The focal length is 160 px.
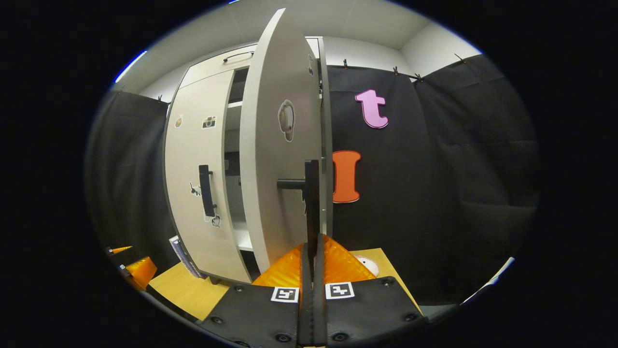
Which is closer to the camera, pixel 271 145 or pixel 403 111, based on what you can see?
pixel 271 145

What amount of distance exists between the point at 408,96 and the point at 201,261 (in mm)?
1424

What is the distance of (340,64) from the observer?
78.8cm

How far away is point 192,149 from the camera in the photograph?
280 mm

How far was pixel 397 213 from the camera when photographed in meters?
0.817

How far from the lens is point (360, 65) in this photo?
2.597 feet

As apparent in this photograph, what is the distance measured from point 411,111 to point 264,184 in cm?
109.0

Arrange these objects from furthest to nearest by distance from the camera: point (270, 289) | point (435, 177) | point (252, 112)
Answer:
point (435, 177) > point (252, 112) > point (270, 289)

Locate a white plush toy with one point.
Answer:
(369, 263)

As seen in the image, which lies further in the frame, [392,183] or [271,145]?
[392,183]

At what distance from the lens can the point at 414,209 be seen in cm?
80.0

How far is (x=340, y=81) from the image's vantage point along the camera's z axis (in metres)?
0.791

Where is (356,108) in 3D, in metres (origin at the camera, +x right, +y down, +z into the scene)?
(0.272, -0.461, 0.804)

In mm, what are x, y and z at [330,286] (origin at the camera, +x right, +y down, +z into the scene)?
(11, 66, 63)

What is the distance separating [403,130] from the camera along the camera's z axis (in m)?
0.791

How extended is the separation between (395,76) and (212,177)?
127.1 centimetres

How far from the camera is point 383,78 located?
2.534 ft
